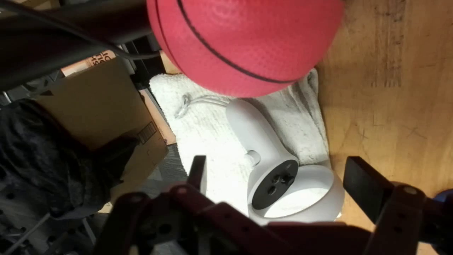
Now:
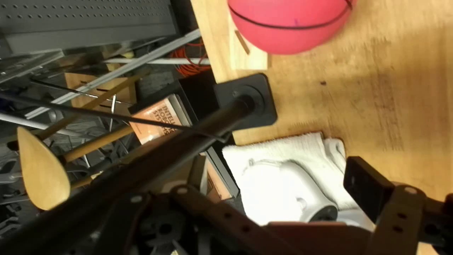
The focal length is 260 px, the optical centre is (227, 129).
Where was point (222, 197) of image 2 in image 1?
[167, 142]
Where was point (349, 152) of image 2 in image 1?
[325, 87]
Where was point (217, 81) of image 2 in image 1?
out of view
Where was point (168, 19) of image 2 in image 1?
out of view
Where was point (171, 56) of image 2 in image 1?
out of view
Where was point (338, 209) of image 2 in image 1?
[299, 164]
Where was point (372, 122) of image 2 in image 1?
[365, 42]
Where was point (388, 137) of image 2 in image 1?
[383, 66]
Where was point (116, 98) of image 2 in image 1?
hidden
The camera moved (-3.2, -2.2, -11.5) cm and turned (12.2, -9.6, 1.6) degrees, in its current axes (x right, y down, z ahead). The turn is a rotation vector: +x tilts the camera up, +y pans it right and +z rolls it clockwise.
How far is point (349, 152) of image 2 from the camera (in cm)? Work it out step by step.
Match in image 1: (325, 87)
Lens distortion: small
Corrected for the turn = (325, 87) rotated by (-12.2, 9.6, -1.6) degrees = (376, 138)
Parallax in x = 376 − 349 = 27 px
Pixels from centre = 376 − 227 = 149 px
Depth = (focal length × move right − pixels from centre × move ahead) / parallax = (260 × (-3.2) − 149 × (-11.5)) / 27 = (-832 − (-1713.5)) / 27 = 881.5 / 27 = 32.6 cm
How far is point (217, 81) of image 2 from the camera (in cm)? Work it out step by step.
Match in image 1: out of view, so can't triangulate
Depth by eye ≈ 38.7 cm
